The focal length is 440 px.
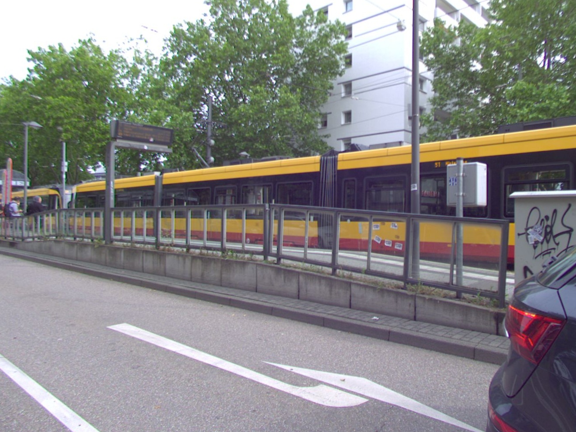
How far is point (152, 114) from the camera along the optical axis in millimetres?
36167

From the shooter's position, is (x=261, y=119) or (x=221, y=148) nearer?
(x=261, y=119)

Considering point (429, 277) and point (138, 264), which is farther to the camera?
point (138, 264)

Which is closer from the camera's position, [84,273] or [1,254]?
[84,273]

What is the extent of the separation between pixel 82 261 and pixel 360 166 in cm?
825

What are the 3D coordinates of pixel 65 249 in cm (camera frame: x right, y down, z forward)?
(-650, 94, 1369)

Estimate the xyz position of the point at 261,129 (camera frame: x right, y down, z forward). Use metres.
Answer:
(-1.99, -6.63, 34.95)

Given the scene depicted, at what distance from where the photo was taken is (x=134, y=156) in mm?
39880

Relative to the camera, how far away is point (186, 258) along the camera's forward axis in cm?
882

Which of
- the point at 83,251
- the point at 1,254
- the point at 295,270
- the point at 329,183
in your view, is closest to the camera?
the point at 295,270

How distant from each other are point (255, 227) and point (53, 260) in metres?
6.43

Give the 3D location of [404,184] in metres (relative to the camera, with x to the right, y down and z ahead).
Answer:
(3.23, -0.85, 11.96)

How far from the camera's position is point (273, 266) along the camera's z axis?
22.9 feet

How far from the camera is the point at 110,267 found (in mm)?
11382

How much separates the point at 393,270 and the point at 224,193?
16.4m

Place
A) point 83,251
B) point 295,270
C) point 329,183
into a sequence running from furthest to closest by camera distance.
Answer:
point 329,183 > point 83,251 > point 295,270

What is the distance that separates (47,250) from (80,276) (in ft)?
15.5

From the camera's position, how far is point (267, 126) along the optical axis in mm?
35275

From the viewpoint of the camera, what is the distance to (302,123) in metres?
35.2

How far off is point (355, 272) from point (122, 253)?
6.85 meters

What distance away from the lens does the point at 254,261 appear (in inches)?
296

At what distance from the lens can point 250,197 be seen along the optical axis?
20120 millimetres

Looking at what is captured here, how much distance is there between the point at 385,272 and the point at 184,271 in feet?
15.6
